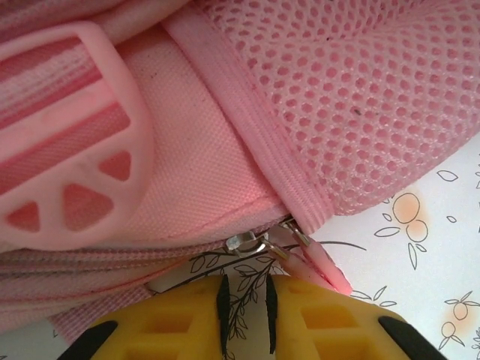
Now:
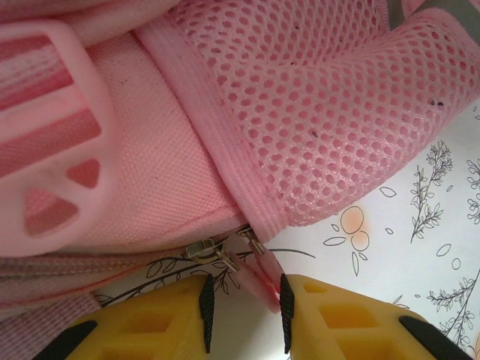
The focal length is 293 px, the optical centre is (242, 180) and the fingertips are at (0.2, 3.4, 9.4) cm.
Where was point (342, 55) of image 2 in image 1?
[385, 23]
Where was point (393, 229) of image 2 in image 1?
[456, 216]
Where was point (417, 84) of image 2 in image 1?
[479, 43]
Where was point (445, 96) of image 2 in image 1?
out of view
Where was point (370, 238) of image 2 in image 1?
[428, 228]
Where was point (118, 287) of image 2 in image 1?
[164, 282]
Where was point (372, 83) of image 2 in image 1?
[423, 49]
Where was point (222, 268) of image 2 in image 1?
[266, 262]
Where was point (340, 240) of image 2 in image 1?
[393, 230]
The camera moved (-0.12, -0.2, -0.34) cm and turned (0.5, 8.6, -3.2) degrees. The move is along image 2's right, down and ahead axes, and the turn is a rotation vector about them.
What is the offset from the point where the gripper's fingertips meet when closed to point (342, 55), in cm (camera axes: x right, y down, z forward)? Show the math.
Match in image 1: (385, 23)
Lens distortion: small
With the camera's turn undone = (385, 23) rotated by (-0.5, -8.6, 3.2) degrees = (341, 42)
Shift in y = 42 - 55 = -13 px
Pixels from centre = 42 - 180 = -138 px
Depth = (focal length * move down - pixels from centre * move ahead) / shift = (293 * (-0.2) - (-138) * (-0.34)) / (-13) = (-58.6 - 46.92) / (-13) = -105.52 / (-13) = 8.1 cm
Right of the camera = (x - centre x) * depth / focal length = (342 - 242) * 8.1 / 293 = 2.8 cm
Down from the camera = (y - centre y) * depth / focal length = (55 - 180) * 8.1 / 293 = -3.5 cm
Offset = (right, down, depth) - fingertips = (2.8, -3.5, 8.1) - (0.2, 3.4, 9.4) = (2.6, -6.9, -1.3) cm
Between the fingers? no
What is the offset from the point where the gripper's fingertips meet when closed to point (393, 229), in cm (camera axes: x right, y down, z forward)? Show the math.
Match in image 1: (456, 216)
Lens distortion: small
With the camera's turn undone = (456, 216) rotated by (-0.5, -8.6, 3.2) degrees = (393, 225)
Shift in y = 225 - 229 = -4 px, too small to triangulate
Depth by eye ≈ 13.2 cm
Right of the camera = (x - centre x) * depth / focal length = (393 - 242) * 13.2 / 293 = 6.8 cm
Down from the camera = (y - centre y) * depth / focal length = (229 - 180) * 13.2 / 293 = 2.2 cm
Offset = (right, down, depth) - fingertips = (6.8, 2.2, 13.2) - (0.2, 3.4, 9.4) = (6.6, -1.2, 3.8) cm
Between the fingers? no
